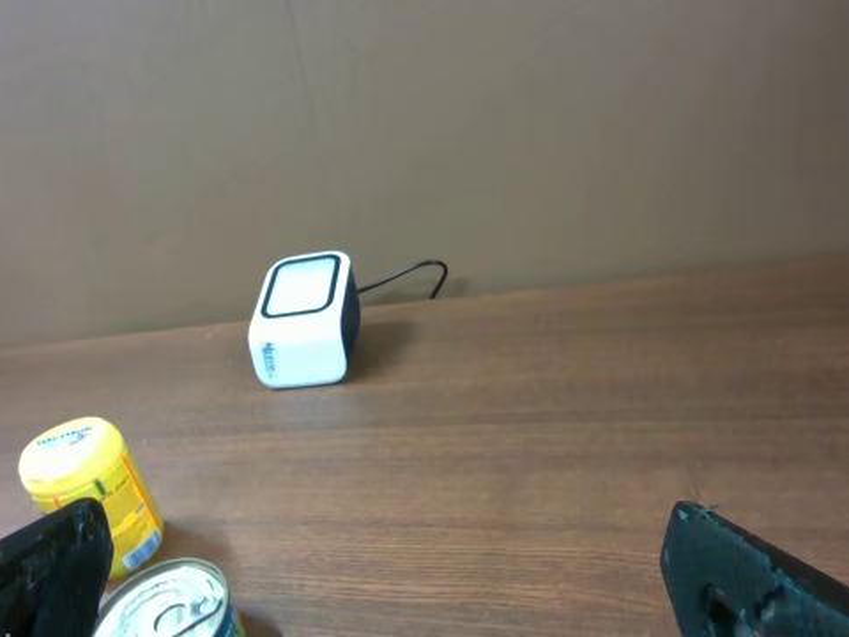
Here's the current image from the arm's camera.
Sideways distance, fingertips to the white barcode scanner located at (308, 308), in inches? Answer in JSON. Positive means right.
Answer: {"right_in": -3.0}
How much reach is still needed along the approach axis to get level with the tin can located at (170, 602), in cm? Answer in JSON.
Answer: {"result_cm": 13.4}
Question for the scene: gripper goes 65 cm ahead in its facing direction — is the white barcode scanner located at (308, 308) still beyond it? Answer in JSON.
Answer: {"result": false}
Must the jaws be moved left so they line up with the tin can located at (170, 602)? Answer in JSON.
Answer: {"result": true}
